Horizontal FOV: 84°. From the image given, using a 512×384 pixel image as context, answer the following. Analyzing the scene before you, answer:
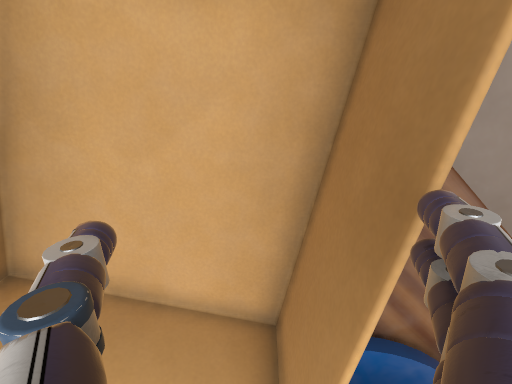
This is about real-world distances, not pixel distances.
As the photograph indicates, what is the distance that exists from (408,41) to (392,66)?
21mm

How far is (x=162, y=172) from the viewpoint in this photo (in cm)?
37.5

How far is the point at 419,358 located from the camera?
1.477ft

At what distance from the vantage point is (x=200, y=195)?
15.15 inches

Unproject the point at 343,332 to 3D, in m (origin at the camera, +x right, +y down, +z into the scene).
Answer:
(0.068, 0.109, 0.219)

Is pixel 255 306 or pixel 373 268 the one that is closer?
pixel 373 268

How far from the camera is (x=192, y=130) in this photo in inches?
13.96

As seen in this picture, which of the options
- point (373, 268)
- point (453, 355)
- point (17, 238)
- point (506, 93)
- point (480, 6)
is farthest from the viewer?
point (506, 93)

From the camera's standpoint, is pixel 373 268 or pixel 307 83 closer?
pixel 373 268

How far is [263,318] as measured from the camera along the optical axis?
45.6 centimetres

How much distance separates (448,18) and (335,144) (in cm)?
18.0

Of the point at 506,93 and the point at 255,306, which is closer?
the point at 255,306

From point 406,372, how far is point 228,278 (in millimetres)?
321

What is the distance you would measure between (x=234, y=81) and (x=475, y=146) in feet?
3.85

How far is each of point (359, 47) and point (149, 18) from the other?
0.775 feet

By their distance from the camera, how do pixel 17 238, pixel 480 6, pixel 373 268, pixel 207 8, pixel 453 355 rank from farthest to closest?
pixel 17 238 → pixel 207 8 → pixel 373 268 → pixel 480 6 → pixel 453 355

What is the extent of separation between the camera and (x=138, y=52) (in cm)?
32.5

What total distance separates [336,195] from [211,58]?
0.21 metres

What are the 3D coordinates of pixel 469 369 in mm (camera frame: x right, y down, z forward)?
(34, 28, 45)

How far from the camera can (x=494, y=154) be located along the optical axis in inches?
43.84

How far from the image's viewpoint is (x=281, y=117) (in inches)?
13.64

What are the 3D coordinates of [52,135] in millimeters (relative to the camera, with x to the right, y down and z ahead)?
(-260, -72, 361)

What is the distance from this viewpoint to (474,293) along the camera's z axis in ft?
0.20
